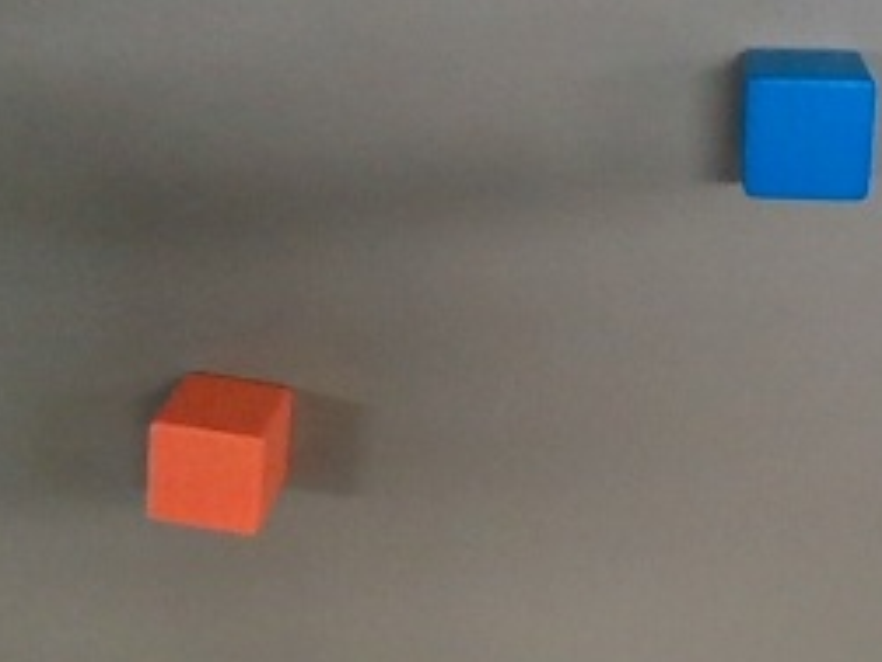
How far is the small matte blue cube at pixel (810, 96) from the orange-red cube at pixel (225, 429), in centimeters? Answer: Measured in 3D, the distance from the small matte blue cube at pixel (810, 96) to the orange-red cube at pixel (225, 429) is 29.0cm.
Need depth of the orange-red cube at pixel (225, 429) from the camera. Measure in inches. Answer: From the viewpoint of this photo, the orange-red cube at pixel (225, 429) is 23.1in away.
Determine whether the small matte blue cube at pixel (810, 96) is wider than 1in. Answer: yep
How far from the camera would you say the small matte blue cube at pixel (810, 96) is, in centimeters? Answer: The estimated depth of the small matte blue cube at pixel (810, 96) from the camera is 52.0cm.
